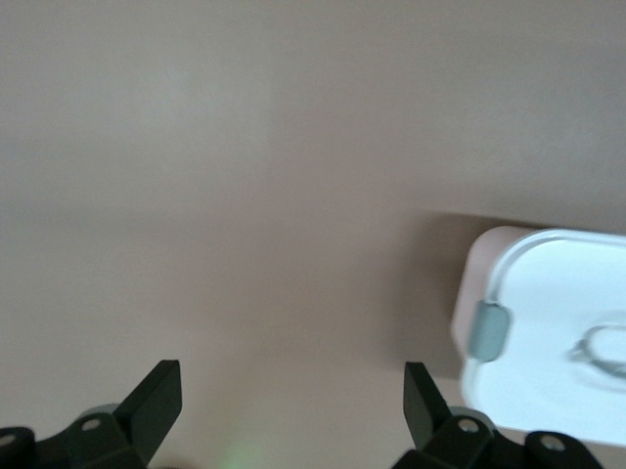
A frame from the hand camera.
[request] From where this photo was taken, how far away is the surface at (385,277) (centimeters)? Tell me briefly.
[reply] It's about 55.5 cm away.
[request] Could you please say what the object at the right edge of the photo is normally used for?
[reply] It looks like a lidded container, which is normally used for storing things such as food.
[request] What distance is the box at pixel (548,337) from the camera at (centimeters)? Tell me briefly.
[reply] I'd say 40.2 cm.
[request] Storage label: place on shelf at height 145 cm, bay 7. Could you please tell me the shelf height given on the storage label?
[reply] The shelf height given on the label is 145 cm.
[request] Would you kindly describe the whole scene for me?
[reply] A plain, pale beige-grey surface fills most of the view, with soft reflections and shadows on it. At the right edge is a rounded container with a white lid, a pinkish side and a grey-blue clip, partly cut off by the frame. Two black gripper fingers reach in from the bottom corners.
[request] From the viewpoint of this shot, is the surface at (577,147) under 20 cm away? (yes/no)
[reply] No.
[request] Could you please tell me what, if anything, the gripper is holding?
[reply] The gripper isn't holding anything; its two fingers are apart with nothing between them.
